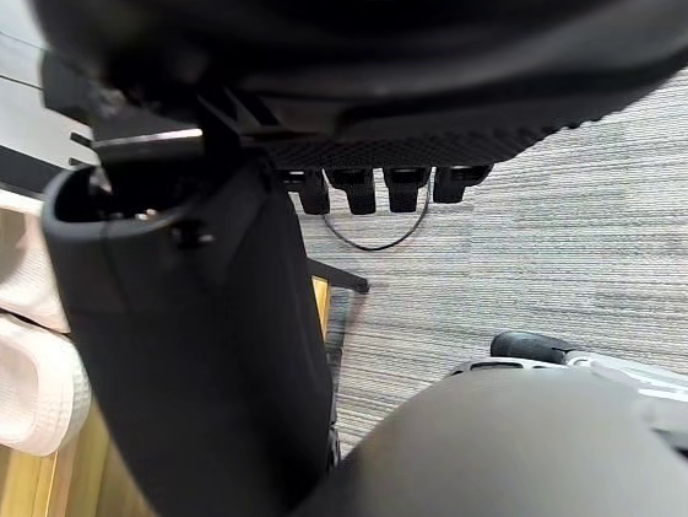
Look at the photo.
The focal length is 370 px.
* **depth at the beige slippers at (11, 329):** 0.29 m
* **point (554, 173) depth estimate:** 0.57 m
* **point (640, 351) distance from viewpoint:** 0.48 m
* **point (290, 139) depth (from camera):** 0.06 m
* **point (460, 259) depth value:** 0.62 m
